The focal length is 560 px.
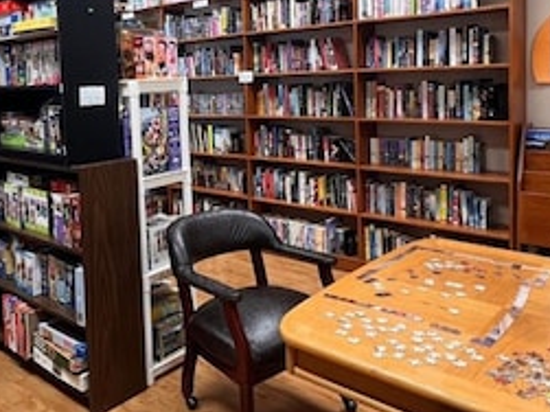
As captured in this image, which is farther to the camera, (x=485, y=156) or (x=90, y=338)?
(x=485, y=156)

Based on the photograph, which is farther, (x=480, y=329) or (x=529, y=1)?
(x=529, y=1)

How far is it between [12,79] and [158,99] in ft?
2.58

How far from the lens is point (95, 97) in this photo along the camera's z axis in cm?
239

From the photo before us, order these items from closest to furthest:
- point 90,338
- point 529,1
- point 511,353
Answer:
point 511,353
point 90,338
point 529,1

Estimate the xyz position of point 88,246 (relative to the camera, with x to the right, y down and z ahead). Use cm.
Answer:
(-84, 18, 242)

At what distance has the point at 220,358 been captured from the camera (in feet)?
7.92

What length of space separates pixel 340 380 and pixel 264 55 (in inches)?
135

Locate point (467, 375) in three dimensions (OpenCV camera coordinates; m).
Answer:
(0.42, 0.37, 1.50)

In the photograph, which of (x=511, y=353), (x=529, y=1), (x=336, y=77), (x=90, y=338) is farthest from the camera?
(x=336, y=77)

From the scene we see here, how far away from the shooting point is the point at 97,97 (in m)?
2.40

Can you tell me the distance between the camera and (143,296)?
2735mm

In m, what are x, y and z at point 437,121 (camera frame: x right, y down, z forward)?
(1.01, -0.59, 3.91)

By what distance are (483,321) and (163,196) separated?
1809 millimetres

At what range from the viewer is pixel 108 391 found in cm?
265

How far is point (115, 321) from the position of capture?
2613mm

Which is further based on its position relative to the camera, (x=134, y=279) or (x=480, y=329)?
(x=134, y=279)

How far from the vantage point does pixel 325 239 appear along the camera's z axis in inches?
177

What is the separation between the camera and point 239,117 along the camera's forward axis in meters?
4.85

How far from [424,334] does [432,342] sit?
49 mm

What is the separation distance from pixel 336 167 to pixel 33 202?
2487mm

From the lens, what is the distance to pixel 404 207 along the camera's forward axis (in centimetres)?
420

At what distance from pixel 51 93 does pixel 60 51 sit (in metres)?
0.50
